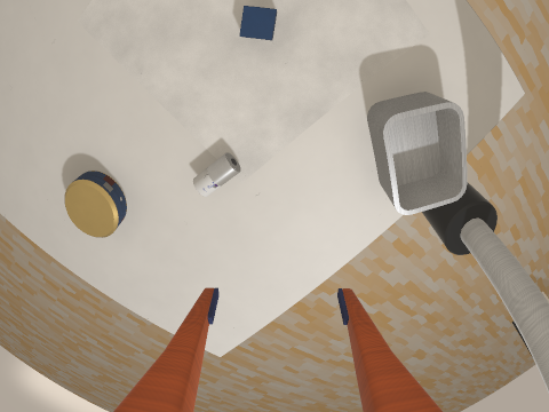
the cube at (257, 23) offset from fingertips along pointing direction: 17 cm.
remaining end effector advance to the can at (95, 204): 18 cm.
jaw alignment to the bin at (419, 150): Right 16 cm and up 1 cm.
